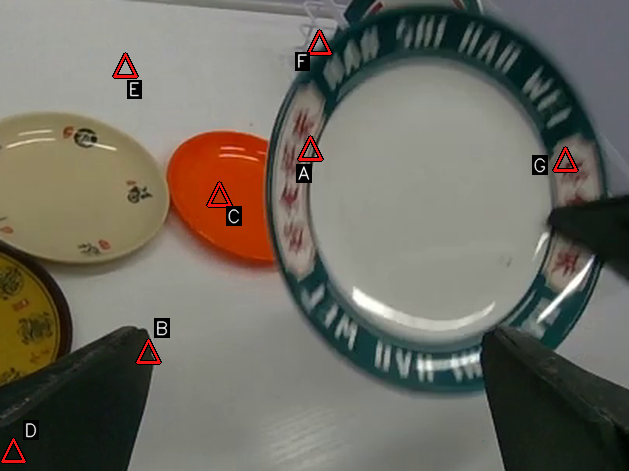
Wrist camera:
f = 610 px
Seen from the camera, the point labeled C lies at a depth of 55.2cm.
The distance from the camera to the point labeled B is 15.0cm.
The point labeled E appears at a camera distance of 61.3cm.
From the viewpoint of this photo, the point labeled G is 33.7cm away.
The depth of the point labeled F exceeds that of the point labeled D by 70.9cm.
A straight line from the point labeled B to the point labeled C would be 41.0cm long.
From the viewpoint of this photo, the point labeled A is 30.3cm away.
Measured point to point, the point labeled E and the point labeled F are 27.9cm apart.
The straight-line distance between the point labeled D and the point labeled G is 32.0cm.
